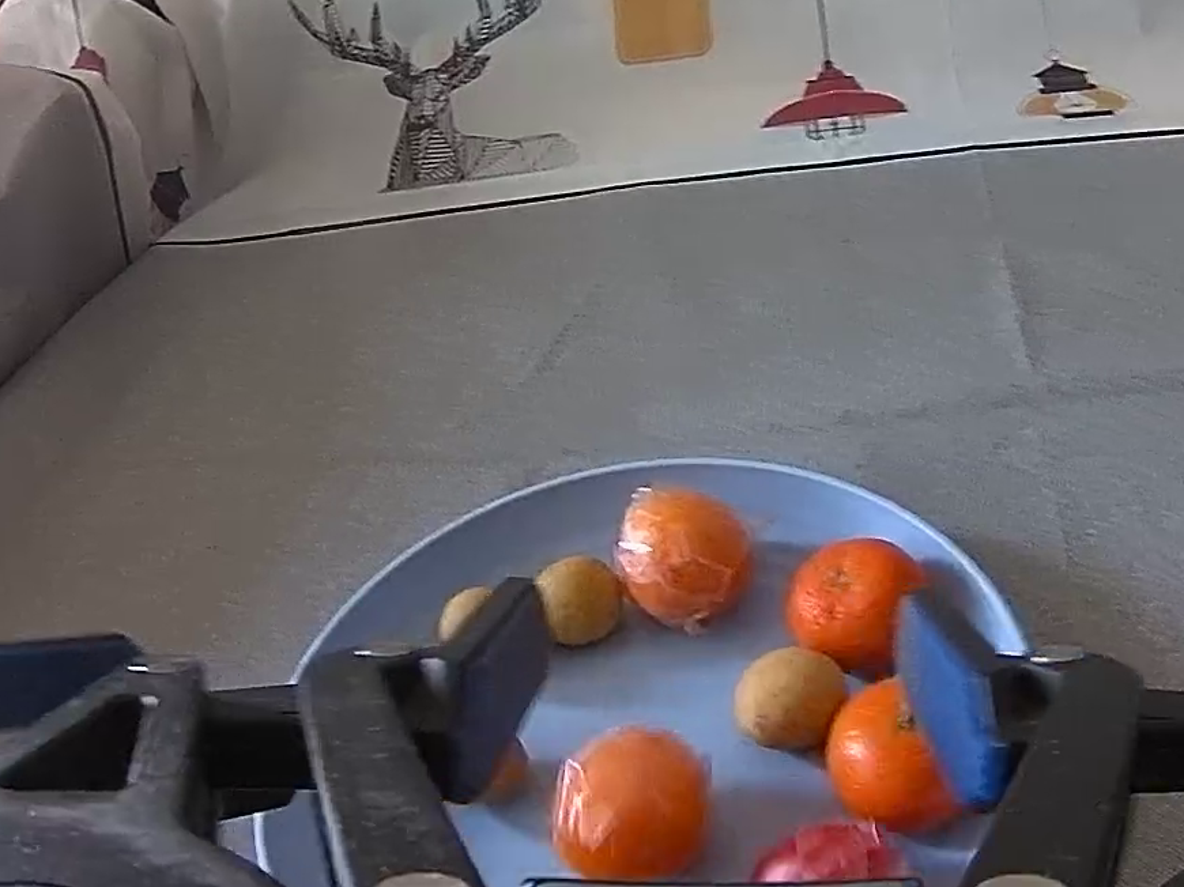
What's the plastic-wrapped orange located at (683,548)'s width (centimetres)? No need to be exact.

4 centimetres

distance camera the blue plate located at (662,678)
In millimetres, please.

The depth is 274 millimetres.

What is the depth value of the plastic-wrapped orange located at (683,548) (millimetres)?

273 millimetres from the camera.

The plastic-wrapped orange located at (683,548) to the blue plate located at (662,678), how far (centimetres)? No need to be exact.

Around 4 centimetres.

